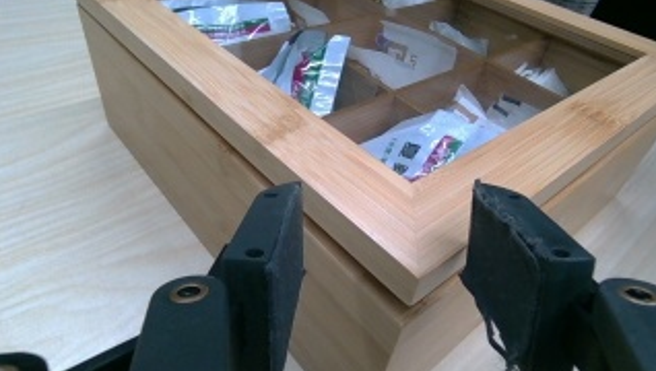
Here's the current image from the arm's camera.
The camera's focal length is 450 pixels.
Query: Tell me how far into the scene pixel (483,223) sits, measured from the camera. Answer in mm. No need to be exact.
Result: about 87 mm
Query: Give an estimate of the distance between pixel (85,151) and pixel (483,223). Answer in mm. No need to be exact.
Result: about 244 mm
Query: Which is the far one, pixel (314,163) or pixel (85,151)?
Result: pixel (85,151)
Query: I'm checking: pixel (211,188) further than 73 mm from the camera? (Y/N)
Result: Y
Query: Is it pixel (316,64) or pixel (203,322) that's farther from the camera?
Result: pixel (316,64)
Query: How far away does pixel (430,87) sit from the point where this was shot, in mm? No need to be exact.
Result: about 210 mm
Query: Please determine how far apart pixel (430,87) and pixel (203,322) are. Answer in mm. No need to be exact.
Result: about 174 mm
